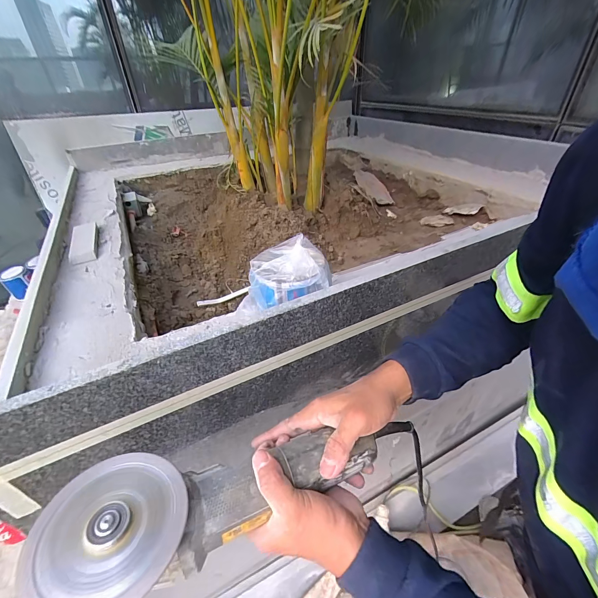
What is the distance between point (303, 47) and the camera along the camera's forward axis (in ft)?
2.311

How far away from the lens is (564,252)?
0.908ft

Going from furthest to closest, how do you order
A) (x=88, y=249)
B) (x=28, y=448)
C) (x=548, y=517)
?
(x=88, y=249)
(x=28, y=448)
(x=548, y=517)

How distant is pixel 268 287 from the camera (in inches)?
16.56

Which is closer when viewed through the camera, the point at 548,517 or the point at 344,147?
the point at 548,517

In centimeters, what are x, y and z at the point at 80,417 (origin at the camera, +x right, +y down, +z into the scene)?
(-22.8, 12.3, 31.7)

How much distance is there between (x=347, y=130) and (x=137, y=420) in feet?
7.110

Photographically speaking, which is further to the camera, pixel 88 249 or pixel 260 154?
pixel 260 154

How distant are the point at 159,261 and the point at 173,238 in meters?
0.261

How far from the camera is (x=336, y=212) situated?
1097 millimetres

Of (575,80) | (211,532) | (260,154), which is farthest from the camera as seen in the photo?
(575,80)

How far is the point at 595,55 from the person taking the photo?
1.093 m

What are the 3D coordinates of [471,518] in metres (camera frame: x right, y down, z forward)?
(0.636, 0.812, 1.128)

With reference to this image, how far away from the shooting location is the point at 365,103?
228.7cm

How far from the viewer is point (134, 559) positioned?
8.25 inches

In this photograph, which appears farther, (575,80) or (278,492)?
(575,80)

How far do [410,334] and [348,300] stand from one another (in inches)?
14.97

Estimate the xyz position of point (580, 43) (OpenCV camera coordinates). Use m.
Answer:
(1.428, -1.295, 1.549)

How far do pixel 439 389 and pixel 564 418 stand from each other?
0.382 feet

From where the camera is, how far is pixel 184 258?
100.3 cm

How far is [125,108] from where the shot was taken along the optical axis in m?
1.916

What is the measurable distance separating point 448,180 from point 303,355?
4.007ft

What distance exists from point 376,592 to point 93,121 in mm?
2244
